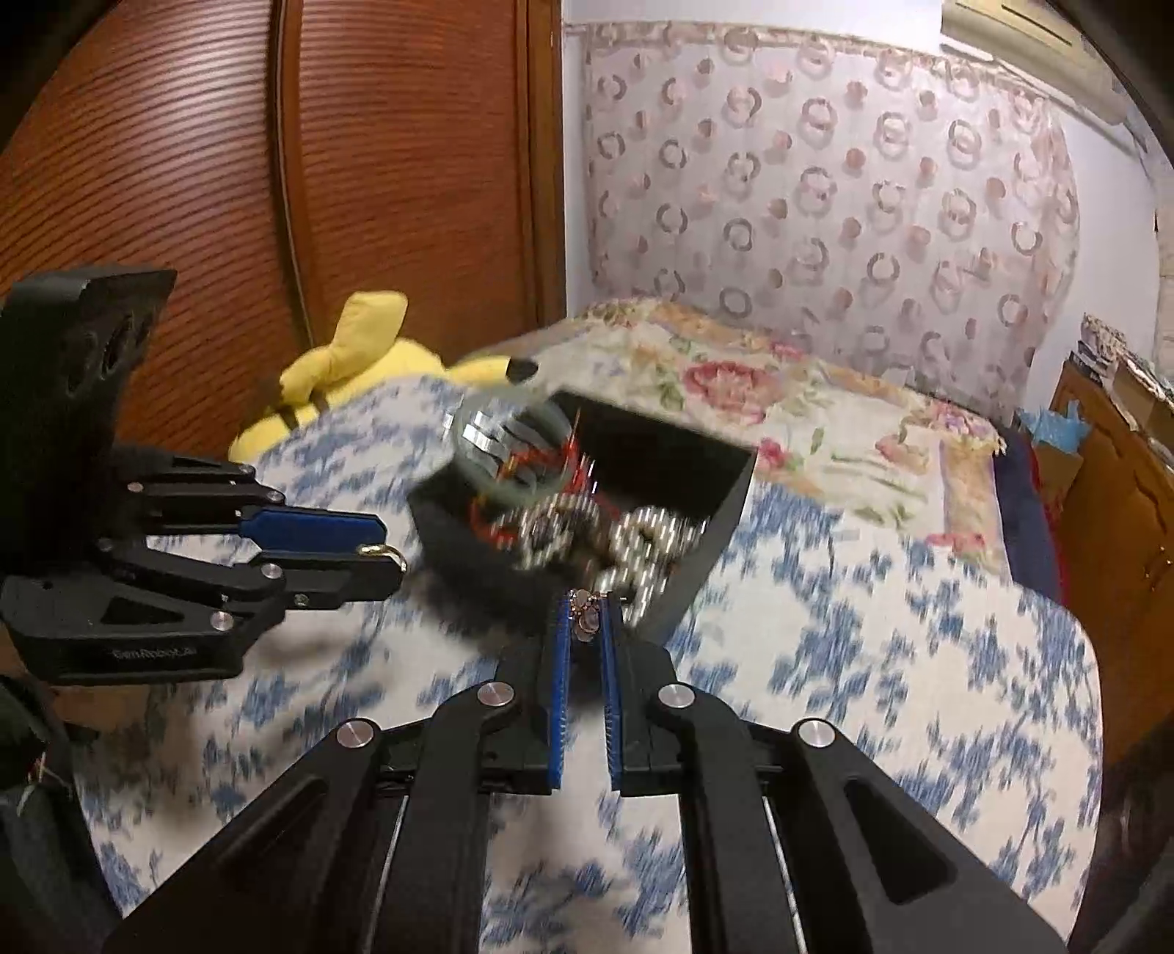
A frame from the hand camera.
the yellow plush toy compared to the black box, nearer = the black box
